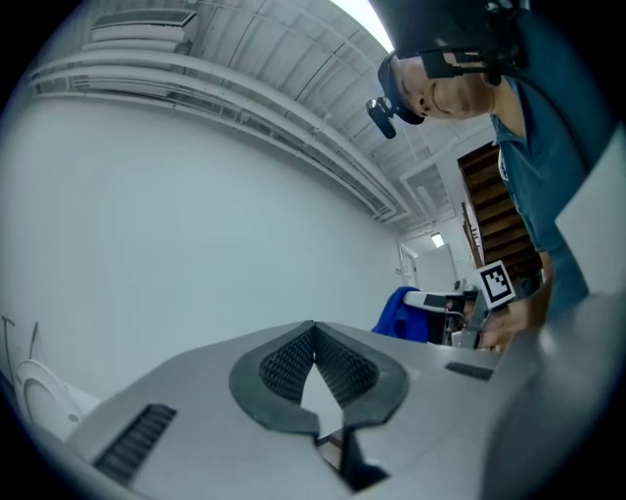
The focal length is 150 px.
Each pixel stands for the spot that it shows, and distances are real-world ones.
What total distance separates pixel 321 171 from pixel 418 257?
256.9 cm

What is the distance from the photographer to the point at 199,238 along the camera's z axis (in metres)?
0.731

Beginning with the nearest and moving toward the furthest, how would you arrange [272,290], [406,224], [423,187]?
[272,290]
[423,187]
[406,224]

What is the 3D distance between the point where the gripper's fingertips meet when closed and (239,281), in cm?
83.0

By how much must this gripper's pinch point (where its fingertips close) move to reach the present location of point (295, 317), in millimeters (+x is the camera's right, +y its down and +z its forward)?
(-114, 414, 826)

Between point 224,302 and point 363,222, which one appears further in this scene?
point 363,222

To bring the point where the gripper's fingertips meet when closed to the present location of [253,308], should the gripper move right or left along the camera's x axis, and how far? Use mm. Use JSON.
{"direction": "left", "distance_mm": 349}

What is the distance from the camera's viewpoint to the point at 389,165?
1590 mm

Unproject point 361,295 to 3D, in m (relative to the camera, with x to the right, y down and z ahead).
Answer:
(0.493, 0.466, 1.386)

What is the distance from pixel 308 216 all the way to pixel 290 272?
0.543 m

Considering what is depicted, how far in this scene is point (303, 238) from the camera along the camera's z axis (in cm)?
117.4

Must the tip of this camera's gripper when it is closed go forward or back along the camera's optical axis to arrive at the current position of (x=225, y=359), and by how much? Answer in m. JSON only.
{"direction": "back", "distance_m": 0.052}

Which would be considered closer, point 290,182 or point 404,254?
point 290,182

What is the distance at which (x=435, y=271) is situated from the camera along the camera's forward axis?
7.308ft

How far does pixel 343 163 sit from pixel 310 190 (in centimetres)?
42.9

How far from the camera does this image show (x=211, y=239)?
30.45 inches

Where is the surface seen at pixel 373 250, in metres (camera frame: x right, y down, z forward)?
(0.764, 0.023, 1.755)

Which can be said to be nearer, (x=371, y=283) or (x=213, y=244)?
(x=213, y=244)

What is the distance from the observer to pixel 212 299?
691 mm

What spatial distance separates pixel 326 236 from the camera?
133.4 centimetres

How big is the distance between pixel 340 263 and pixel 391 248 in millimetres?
1254

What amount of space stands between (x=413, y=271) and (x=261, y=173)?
3.161m

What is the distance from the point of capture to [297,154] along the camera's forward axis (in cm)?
121.8

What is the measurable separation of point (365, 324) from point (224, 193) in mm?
1636

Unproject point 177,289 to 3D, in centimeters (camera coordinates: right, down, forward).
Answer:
(-69.6, 21.4, 59.7)

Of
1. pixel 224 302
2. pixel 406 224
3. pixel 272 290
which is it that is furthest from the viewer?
pixel 406 224

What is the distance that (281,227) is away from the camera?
42.61 inches
